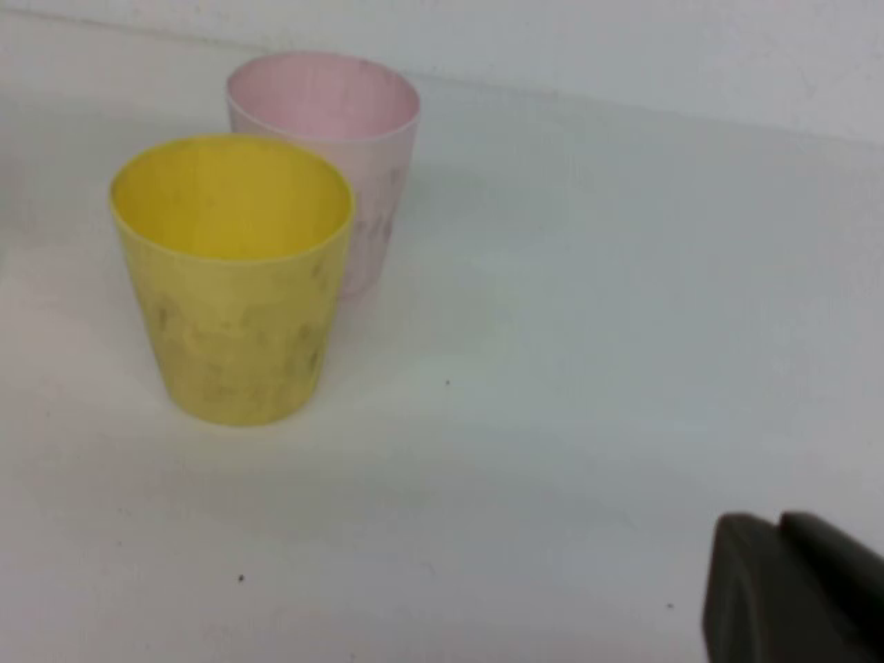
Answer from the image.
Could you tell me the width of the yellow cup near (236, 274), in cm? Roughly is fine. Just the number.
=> 7
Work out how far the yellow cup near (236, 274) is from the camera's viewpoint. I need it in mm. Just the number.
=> 247
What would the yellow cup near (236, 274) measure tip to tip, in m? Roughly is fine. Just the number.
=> 0.10
